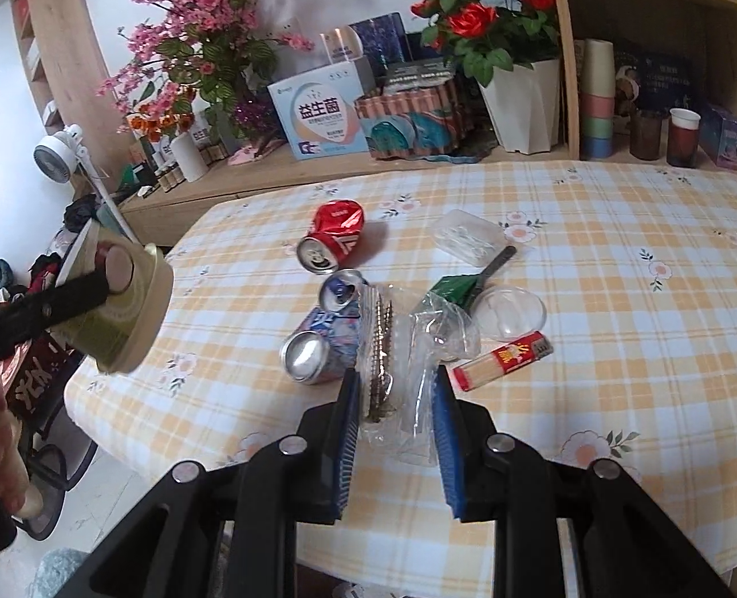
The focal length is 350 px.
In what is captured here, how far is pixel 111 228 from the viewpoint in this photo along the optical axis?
151.4cm

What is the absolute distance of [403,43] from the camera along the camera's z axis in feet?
2.29

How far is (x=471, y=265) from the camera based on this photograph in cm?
37.7

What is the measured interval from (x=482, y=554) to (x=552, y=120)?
26.97 inches

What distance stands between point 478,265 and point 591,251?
0.14 meters

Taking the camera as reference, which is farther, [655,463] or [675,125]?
[675,125]

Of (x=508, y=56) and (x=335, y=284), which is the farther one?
(x=508, y=56)

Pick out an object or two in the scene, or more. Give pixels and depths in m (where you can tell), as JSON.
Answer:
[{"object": "crushed red can", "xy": [336, 228], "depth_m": 0.447}, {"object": "clear plastic box", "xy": [465, 234]}, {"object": "crumpled clear plastic wrapper", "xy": [410, 412]}, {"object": "red-yellow pack", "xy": [502, 360], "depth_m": 0.270}, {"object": "green wrapper", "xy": [454, 289], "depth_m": 0.319}]

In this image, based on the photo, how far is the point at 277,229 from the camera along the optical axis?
1.886 feet

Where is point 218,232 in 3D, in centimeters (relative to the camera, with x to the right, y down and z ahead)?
(-29.8, -12.9, 64.6)

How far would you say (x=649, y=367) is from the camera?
0.22 m

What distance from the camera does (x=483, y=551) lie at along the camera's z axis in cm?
17.8

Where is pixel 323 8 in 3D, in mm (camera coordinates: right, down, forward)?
(-159, -891, 808)

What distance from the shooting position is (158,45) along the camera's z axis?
2.432ft

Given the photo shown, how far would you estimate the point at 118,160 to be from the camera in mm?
1591

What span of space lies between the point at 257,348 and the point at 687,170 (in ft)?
2.42

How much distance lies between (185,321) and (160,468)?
0.22 m

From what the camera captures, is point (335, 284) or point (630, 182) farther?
point (630, 182)
